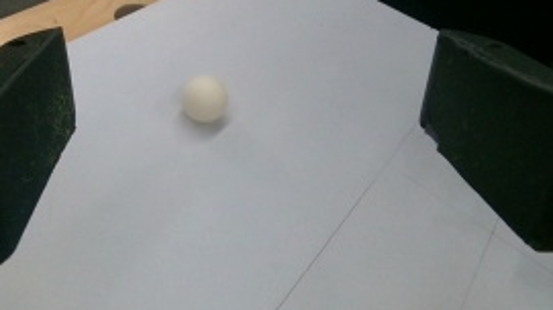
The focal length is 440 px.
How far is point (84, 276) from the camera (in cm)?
27.5
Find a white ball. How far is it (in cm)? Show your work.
Pixel: (203, 96)
Edge pixels: (182, 98), (227, 98)
Apparent span = 227 - 182 = 45 px
Physical span ≈ 3.7 cm
Distance = focal length · physical span / apparent span = 440 · 3.7 / 45 = 36.2 cm
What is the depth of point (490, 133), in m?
0.083
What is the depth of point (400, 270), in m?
0.310
